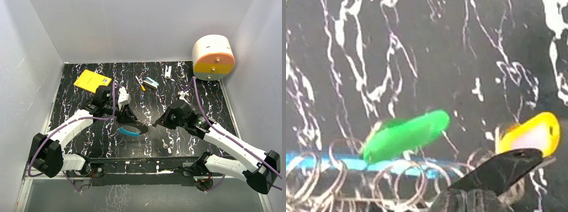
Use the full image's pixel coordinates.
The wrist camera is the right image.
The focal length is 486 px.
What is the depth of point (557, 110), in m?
0.31
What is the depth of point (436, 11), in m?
0.35
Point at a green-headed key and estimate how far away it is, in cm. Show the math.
Pixel: (405, 135)
Endpoints: (400, 119), (408, 150)
Size in pixels = sqrt((408 - 400)^2 + (150 - 119)^2) = 32 px
Physical size: about 1.4 cm
Distance from the camera = focal length * physical size / size in pixels = 486 * 1.4 / 32 = 21.3 cm
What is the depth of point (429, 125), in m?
0.22
